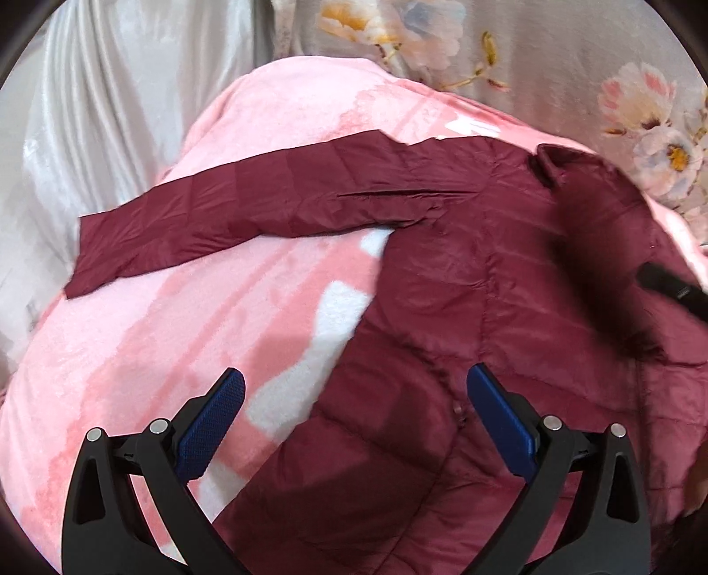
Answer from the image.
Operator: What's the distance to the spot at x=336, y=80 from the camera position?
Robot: 34.4 cm
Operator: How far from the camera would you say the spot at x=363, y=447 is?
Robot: 11.8 cm
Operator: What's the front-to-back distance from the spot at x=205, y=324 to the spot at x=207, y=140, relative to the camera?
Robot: 14.8 cm
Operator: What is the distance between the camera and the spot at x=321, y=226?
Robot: 22.6 cm
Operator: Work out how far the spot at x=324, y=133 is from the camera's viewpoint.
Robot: 31.6 cm
